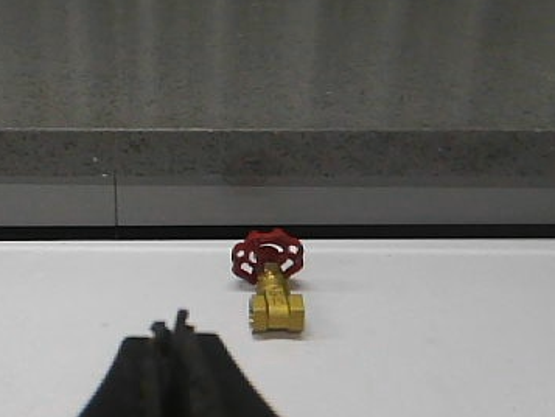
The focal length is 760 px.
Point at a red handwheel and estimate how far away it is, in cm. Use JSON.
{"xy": [280, 248], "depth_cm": 54.1}
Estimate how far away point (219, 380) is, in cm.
10.5
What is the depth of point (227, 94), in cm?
65.4
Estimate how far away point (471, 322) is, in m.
0.52
